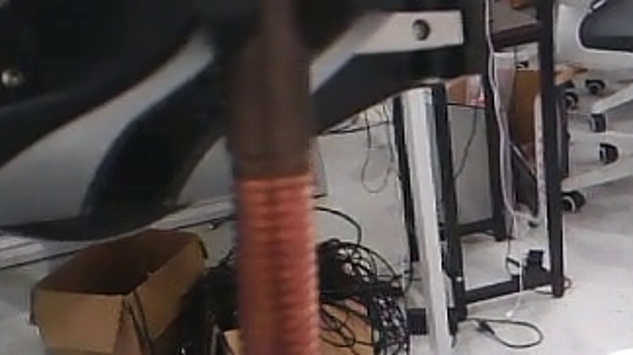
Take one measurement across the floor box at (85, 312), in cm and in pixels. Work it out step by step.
Physical size ≈ 32.5 cm
Opposite edges: (32, 312), (178, 312)
Size in pixels = 178 − 32 = 146 px
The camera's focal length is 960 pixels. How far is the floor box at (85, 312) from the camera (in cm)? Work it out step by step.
Depth = focal length × physical size ÷ size in pixels = 960 × 32.5 ÷ 146 = 213.7 cm
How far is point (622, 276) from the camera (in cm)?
221.4
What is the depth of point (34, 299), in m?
2.122
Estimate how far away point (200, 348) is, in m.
2.033
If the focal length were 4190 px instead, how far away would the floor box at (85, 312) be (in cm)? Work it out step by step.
Depth = focal length × physical size ÷ size in pixels = 4190 × 32.5 ÷ 146 = 932.7 cm
